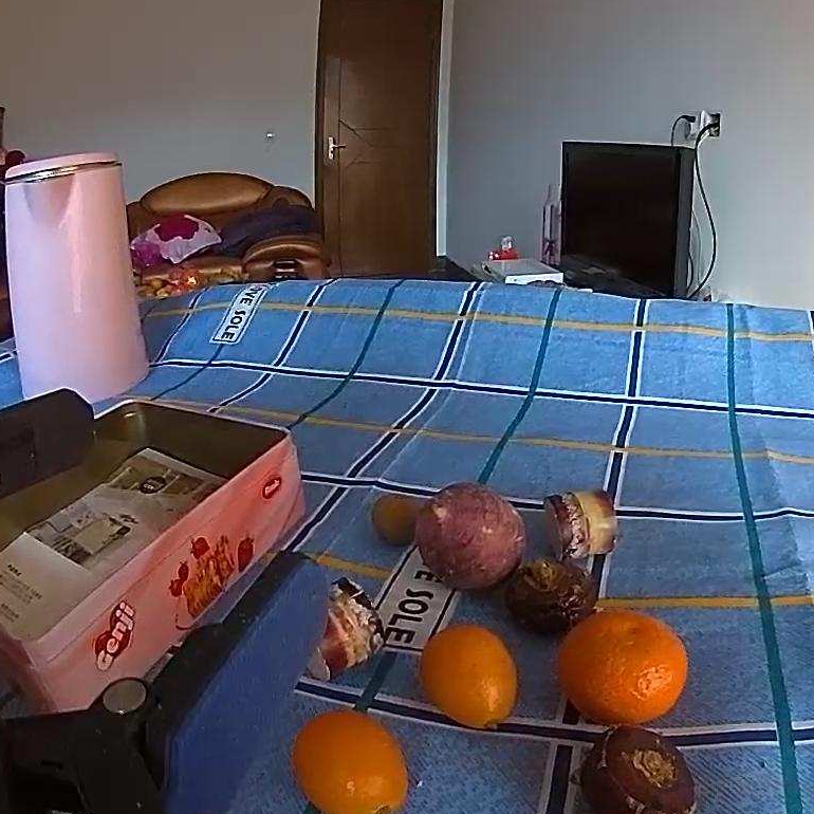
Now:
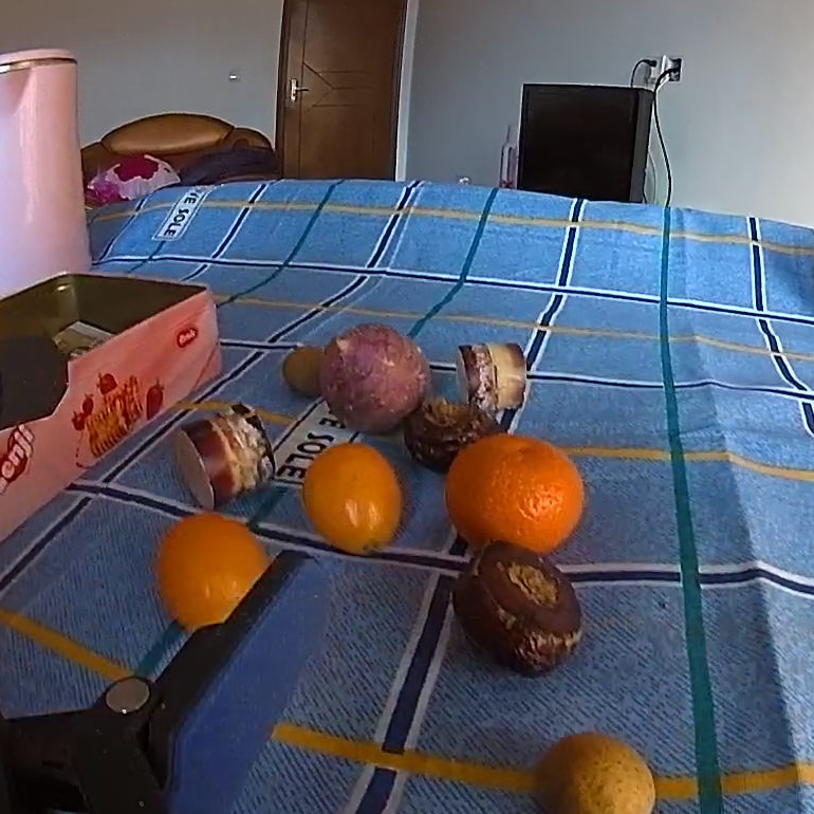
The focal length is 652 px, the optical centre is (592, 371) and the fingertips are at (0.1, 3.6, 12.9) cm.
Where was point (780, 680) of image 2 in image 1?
out of view
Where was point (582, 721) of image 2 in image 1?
out of view
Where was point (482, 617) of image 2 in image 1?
[612, 804]
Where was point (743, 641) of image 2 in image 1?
out of view
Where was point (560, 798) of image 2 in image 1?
out of view
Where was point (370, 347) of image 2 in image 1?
[468, 514]
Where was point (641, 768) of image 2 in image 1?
out of view
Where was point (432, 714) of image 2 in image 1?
out of view
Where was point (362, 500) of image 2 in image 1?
[482, 683]
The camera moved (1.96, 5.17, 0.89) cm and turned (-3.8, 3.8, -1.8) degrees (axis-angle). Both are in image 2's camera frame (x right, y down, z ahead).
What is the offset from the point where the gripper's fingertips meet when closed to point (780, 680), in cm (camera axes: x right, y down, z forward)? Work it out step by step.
In image 1: out of view, so can't triangulate
Depth ≈ 16.4 cm
Right of the camera ≈ 5.3 cm
Down from the camera ≈ 8.7 cm
From the fingertips = (right, down, depth) - fingertips = (5.3, 8.7, 16.4) - (0.1, 3.6, 12.9) = (5.2, 5.1, 3.5) cm
Is that point where the fingertips would close? no
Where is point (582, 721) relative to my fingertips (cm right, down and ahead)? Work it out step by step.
In image 1: out of view, so can't triangulate
Depth ≈ 15.2 cm
Right of the camera ≈ -0.3 cm
Down from the camera ≈ 9.1 cm
From the fingertips = (right, down, depth) - fingertips = (-0.3, 9.1, 15.2) - (0.1, 3.6, 12.9) = (-0.4, 5.5, 2.3) cm
Is that point where the fingertips would close? no
